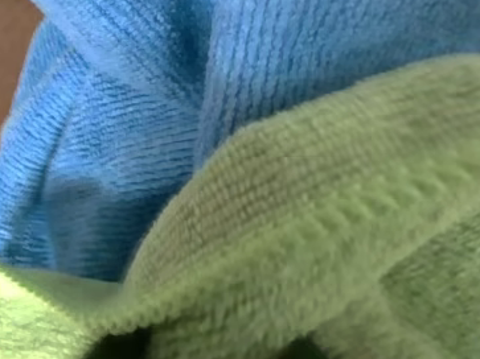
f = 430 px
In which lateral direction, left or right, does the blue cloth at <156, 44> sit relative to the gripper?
left
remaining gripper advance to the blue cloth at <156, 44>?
about 4.2 cm
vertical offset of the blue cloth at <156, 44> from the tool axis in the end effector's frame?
up by 5.8 cm
